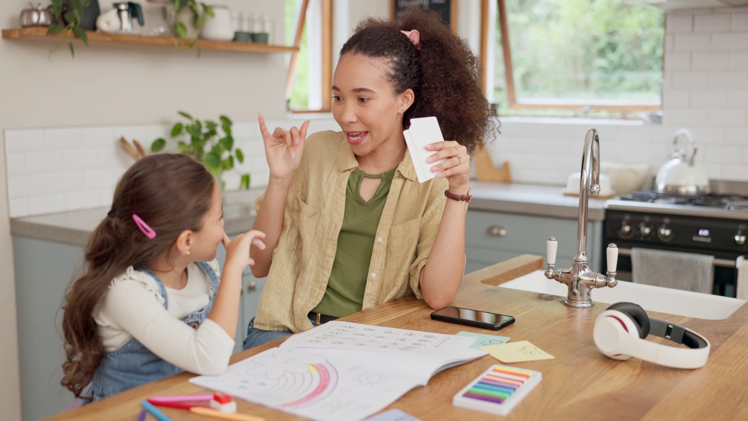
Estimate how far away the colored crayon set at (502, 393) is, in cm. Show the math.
Edges: (453, 404), (541, 375)
Real size parallel to the image plane ≈ 15.7 cm
Size in the image = √((541 − 453)² + (404 − 375)²) = 93 px
Focal length ≈ 780 px
Depth = focal length × real size / size in the image = 780 × 15.7 / 93 = 131.7 cm
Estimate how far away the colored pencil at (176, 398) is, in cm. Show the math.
Edges: (147, 400), (213, 397)
Real size parallel to the image plane ≈ 10.6 cm
Size in the image = √((213 − 147)² + (400 − 397)²) = 66 px
Depth = focal length × real size / size in the image = 780 × 10.6 / 66 = 125.3 cm
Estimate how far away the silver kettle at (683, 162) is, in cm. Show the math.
Edges: (682, 128), (682, 195)
Real size parallel to the image plane ≈ 33.6 cm
Size in the image = 195 − 128 = 67 px
Depth = focal length × real size / size in the image = 780 × 33.6 / 67 = 391.2 cm
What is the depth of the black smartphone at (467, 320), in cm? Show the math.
Edges: (432, 312), (509, 324)
Real size parallel to the image plane ≈ 17.9 cm
Size in the image = √((509 − 432)² + (324 − 312)²) = 78 px
Depth = focal length × real size / size in the image = 780 × 17.9 / 78 = 179.0 cm
